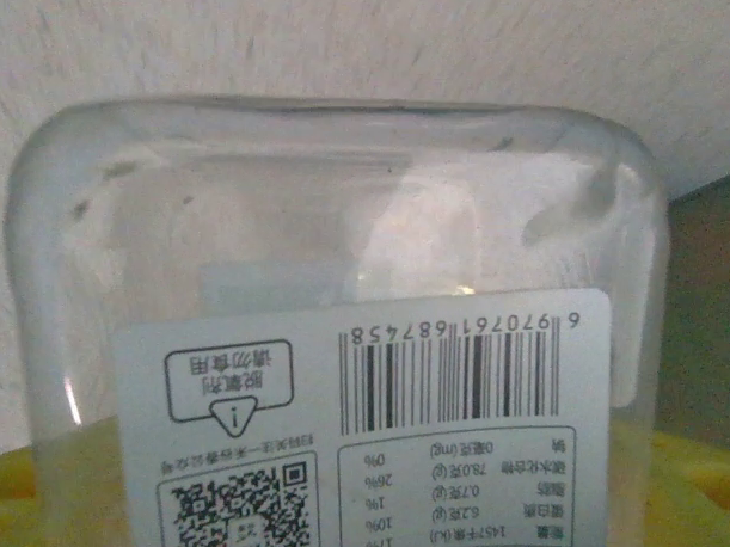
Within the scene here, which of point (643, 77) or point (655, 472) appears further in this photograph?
point (643, 77)

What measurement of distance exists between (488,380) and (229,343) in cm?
2.4

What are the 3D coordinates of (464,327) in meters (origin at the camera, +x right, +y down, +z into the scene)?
(0.009, 0.005, 0.044)

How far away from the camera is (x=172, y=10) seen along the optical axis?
9.90 inches

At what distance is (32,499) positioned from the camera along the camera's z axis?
2.44 inches

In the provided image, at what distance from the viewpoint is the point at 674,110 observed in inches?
11.69

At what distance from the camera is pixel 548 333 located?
46mm

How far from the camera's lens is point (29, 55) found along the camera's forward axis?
236 mm

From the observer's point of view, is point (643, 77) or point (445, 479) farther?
point (643, 77)

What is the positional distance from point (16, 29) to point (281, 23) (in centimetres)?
13.4

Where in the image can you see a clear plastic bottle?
(345, 223)

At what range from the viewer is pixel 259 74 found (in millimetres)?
255

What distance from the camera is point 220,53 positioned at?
0.829 feet

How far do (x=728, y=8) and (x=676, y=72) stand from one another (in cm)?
6.9

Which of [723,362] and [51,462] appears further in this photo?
[723,362]

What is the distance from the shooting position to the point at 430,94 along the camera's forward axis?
0.884 ft

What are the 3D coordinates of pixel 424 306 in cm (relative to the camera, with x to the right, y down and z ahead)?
(0.6, 0.3, 4.3)

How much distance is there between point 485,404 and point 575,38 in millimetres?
321
